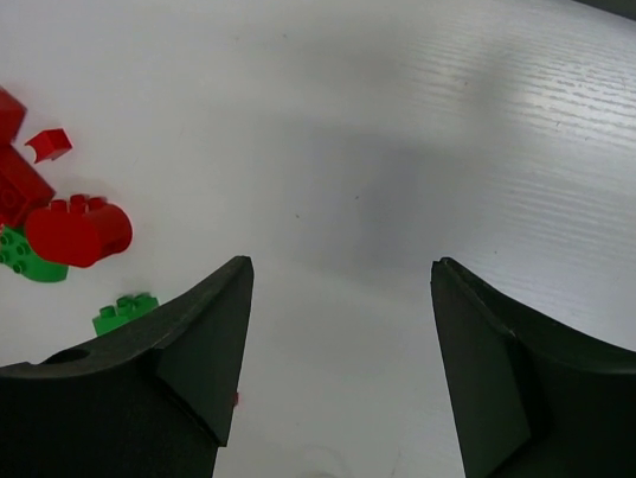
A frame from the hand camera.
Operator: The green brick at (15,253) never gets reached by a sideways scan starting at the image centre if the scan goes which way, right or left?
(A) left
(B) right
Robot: (B)
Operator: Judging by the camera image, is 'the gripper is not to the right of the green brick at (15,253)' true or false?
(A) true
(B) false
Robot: (B)
